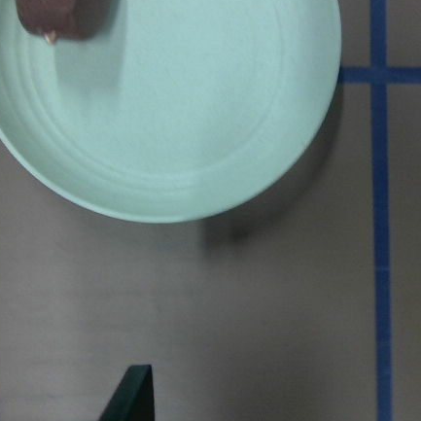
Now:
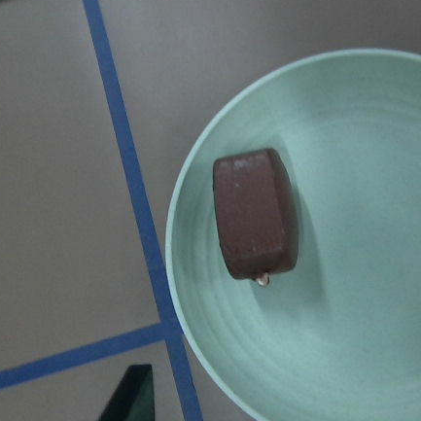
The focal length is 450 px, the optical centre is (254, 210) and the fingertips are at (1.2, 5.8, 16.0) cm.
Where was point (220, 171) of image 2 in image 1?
out of view
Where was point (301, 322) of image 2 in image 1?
[93, 102]
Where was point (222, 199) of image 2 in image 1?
out of view
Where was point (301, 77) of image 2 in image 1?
out of view
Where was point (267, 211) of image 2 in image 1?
out of view
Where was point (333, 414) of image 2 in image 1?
[95, 181]
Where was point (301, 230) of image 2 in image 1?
[113, 15]
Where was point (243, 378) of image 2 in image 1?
[20, 129]
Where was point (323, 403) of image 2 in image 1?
[89, 172]
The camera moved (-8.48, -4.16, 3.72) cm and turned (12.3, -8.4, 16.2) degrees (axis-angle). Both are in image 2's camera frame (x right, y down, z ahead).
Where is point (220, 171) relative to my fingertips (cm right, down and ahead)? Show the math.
Same point in image 1: out of view, so can't triangulate
Depth ≈ 21.7 cm
Right of the camera = (x - centre x) · depth / focal length = (220 - 254) · 21.7 / 450 = -1.6 cm
Down from the camera = (y - centre y) · depth / focal length = (171 - 210) · 21.7 / 450 = -1.9 cm
Offset = (right, down, depth) - fingertips = (-1.6, -1.9, 21.7) - (1.2, 5.8, 16.0) = (-2.8, -7.7, 5.7) cm
If I closed now, would that point be between the fingertips? no
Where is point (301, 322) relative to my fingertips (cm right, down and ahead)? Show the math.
Same point in image 1: (93, 102)
Lens distortion: small
Without the rotation = (93, 102) rotated by (-12.3, 8.4, -16.2) degrees = (157, 239)
Shift in x = 157 - 301 = -144 px
Pixels from centre = 157 - 254 = -97 px
Depth = (focal length · move right - pixels from centre · move ahead) / shift = (450 · (-8.48) - (-97) · 3.72) / (-144) = (-3816 - (-360.84)) / (-144) = -3455.16 / (-144) = 24.0 cm
Right of the camera = (x - centre x) · depth / focal length = (301 - 254) · 24.0 / 450 = 2.5 cm
Down from the camera = (y - centre y) · depth / focal length = (322 - 210) · 24.0 / 450 = 6.0 cm
Offset = (right, down, depth) - fingertips = (2.5, 6.0, 24.0) - (1.2, 5.8, 16.0) = (1.3, 0.2, 8.0) cm
If I closed now, would that point be between the fingertips? no
